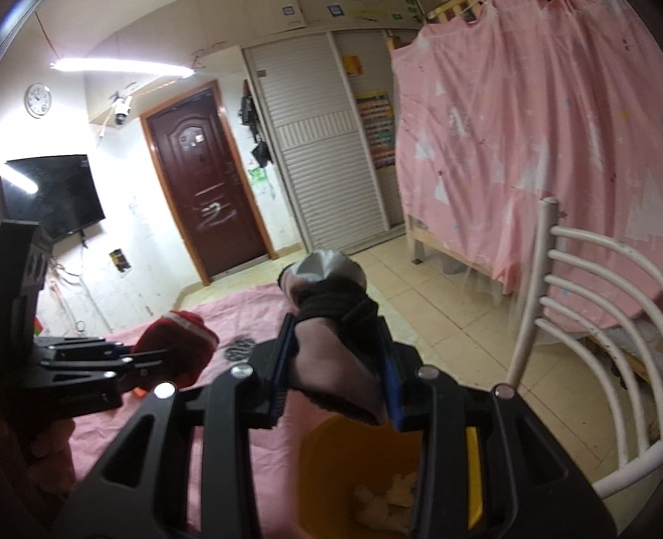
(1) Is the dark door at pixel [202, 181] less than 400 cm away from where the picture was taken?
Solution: Yep
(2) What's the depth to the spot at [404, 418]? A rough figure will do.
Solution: 7 cm
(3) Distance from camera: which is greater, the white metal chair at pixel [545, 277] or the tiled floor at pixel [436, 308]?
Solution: The tiled floor
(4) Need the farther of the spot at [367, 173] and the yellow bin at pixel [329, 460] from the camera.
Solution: The spot at [367, 173]
